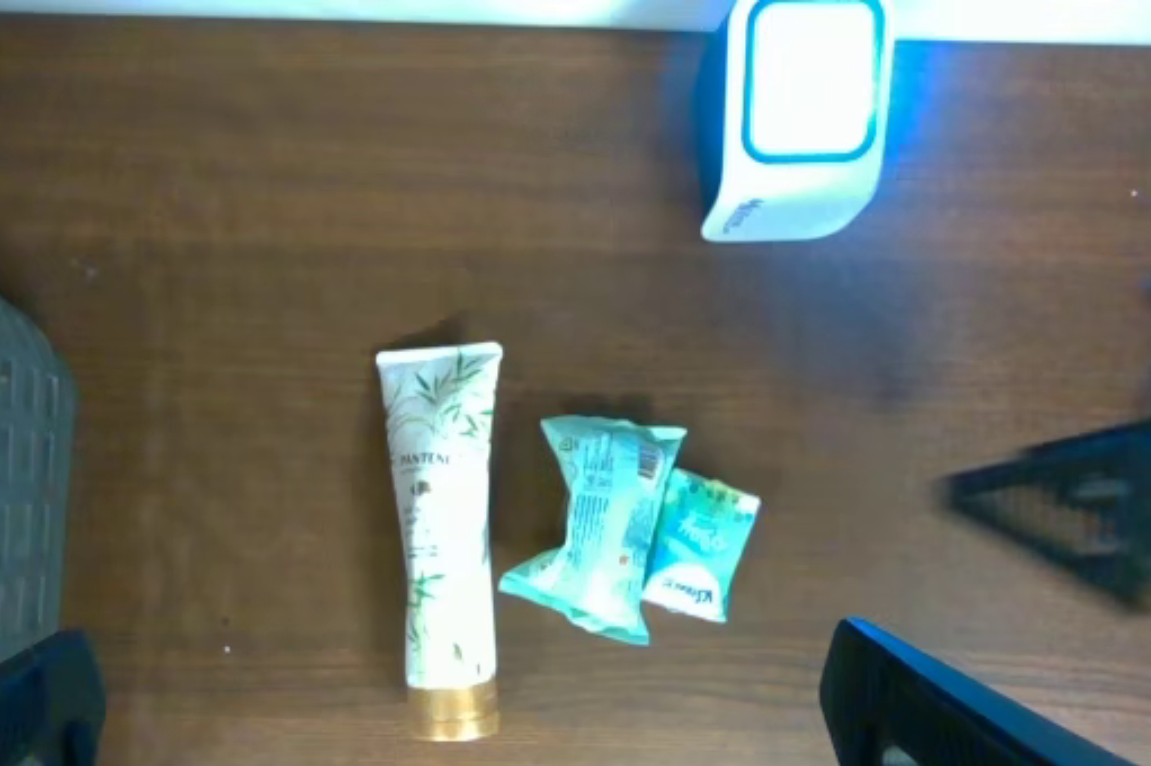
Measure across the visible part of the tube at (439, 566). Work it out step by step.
Real span ~ 21.0 cm
Edges: (439, 348), (439, 740)
Span in the image = 740 - 348 = 392 px
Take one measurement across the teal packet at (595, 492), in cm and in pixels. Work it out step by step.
Real span ~ 11.3 cm
Edges: (572, 623), (608, 419)
Span in the image = sqrt((608 - 572)**2 + (623 - 419)**2) = 207 px
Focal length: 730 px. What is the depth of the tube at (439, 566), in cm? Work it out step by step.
Depth = focal length * real span / span in the image = 730 * 21.0 / 392 = 39.1 cm
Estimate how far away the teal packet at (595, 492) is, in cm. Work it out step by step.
Depth = focal length * real span / span in the image = 730 * 11.3 / 207 = 39.9 cm
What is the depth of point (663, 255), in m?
0.454
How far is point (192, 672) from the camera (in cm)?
41.8
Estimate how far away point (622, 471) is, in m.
0.394
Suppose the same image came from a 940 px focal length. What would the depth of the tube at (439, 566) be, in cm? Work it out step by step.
Depth = focal length * real span / span in the image = 940 * 21.0 / 392 = 50.4 cm
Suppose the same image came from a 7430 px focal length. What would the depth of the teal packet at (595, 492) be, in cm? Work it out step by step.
Depth = focal length * real span / span in the image = 7430 * 11.3 / 207 = 405.6 cm
